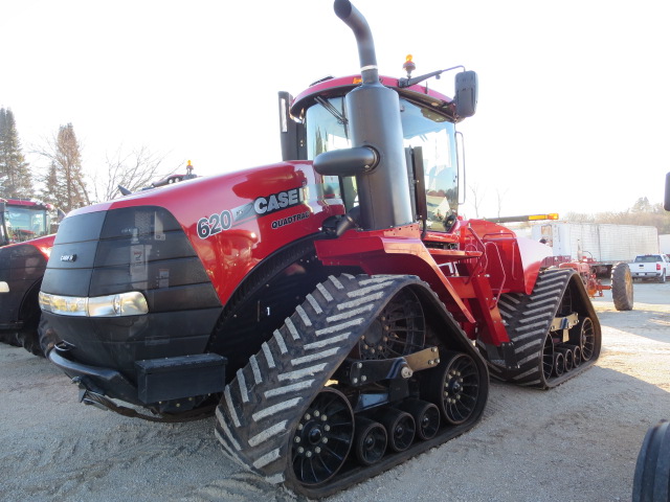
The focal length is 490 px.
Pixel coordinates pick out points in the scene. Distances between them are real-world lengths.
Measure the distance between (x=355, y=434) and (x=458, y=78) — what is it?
2.53m

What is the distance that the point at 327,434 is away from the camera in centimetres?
282

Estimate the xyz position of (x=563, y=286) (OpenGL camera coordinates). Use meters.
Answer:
(2.46, -0.38, -5.22)

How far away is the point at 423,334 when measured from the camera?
346 centimetres

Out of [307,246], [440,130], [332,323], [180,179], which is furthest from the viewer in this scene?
[180,179]

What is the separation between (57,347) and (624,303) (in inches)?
498

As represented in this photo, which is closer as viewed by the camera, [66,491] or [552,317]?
[66,491]

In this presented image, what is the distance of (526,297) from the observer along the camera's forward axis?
5113 mm

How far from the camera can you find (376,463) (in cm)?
297

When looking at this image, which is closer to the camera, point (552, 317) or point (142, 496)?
point (142, 496)

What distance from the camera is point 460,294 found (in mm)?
4234

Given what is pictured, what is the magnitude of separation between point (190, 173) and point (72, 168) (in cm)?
1836

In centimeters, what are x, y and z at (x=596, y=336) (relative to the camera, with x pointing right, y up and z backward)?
(326, -106, -606)

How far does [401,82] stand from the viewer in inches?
148

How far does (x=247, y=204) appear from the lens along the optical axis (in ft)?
9.70

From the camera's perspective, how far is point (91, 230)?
2.71 metres

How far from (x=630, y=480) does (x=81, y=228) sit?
141 inches

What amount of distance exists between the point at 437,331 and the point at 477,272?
1.00 meters

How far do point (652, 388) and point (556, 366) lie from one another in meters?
0.90

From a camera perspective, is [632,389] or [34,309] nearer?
[632,389]

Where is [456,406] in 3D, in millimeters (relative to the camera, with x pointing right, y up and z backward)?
(938, -1196, -3734)

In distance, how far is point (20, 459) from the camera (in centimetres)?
339

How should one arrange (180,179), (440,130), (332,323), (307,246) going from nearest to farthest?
(332,323), (307,246), (440,130), (180,179)
